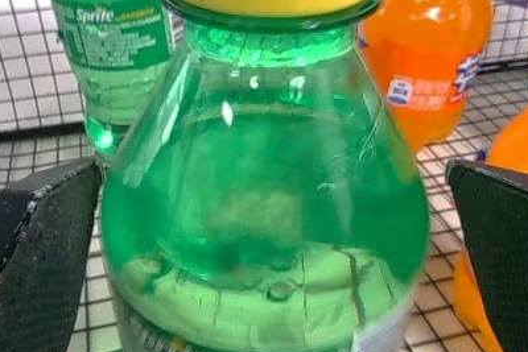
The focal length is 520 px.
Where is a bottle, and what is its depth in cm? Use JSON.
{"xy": [269, 228], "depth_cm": 8.6}
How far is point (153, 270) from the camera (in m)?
0.088
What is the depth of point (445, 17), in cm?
23.6
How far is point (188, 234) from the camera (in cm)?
8.6
